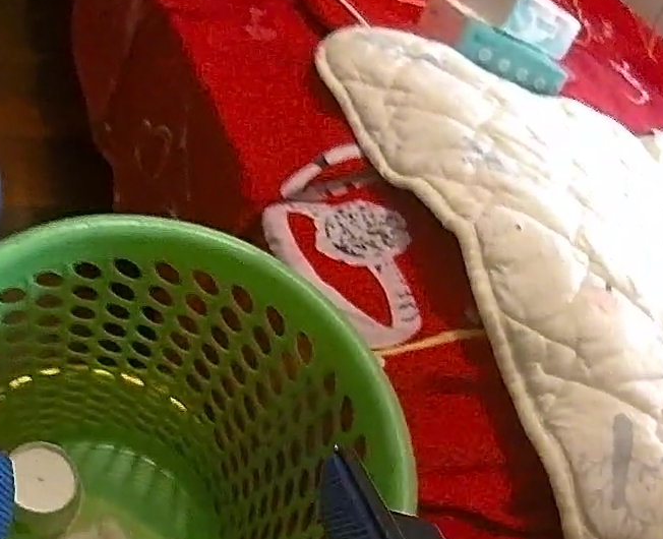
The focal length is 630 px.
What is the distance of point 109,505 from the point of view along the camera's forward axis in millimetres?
460

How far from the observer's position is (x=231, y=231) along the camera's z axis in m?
0.470

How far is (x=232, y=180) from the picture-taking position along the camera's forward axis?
47.3cm

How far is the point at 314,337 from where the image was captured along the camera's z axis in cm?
35.4

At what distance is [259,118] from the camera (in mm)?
497

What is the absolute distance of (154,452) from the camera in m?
0.491

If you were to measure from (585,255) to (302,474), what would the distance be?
0.226 meters

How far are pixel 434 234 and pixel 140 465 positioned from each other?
0.301m

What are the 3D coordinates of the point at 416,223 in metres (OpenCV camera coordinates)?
(0.059, -0.031, 0.428)

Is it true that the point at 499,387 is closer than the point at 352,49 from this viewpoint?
Yes

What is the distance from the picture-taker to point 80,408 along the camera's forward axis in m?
0.444

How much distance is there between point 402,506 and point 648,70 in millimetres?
1508

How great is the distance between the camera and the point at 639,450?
0.290 metres

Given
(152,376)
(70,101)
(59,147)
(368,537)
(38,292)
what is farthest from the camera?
(70,101)

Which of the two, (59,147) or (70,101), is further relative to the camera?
(70,101)

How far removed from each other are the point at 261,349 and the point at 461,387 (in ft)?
0.405

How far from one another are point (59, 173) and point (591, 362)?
913mm

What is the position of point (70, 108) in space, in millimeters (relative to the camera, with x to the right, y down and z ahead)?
(-486, -317, 1101)

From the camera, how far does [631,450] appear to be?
29.1 centimetres

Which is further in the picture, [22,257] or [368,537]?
[22,257]

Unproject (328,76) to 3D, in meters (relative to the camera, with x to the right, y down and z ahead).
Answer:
(0.003, -0.159, 0.507)

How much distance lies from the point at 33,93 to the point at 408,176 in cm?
94.3

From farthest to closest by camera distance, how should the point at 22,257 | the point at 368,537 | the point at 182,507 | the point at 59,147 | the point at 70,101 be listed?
1. the point at 70,101
2. the point at 59,147
3. the point at 182,507
4. the point at 22,257
5. the point at 368,537
